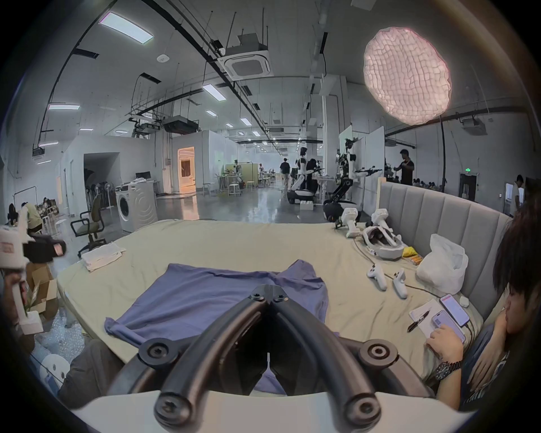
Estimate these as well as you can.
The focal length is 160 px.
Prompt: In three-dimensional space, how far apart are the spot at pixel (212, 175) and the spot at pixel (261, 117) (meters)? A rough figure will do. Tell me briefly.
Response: ~4.1 m

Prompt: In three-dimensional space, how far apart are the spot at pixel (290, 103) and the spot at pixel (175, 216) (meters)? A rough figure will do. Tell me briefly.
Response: ~7.7 m

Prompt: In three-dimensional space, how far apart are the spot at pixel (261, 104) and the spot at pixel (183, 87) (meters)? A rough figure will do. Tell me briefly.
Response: ~4.1 m

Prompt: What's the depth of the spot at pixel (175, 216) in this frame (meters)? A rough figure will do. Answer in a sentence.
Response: That's 3.3 m.

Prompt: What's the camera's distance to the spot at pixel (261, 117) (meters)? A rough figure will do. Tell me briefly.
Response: Around 7.6 m.

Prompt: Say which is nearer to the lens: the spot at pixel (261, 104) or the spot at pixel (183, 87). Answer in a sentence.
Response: The spot at pixel (183, 87) is nearer.

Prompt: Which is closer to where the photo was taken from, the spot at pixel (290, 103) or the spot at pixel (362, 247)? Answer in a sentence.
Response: Pretty sure it's the spot at pixel (362, 247).

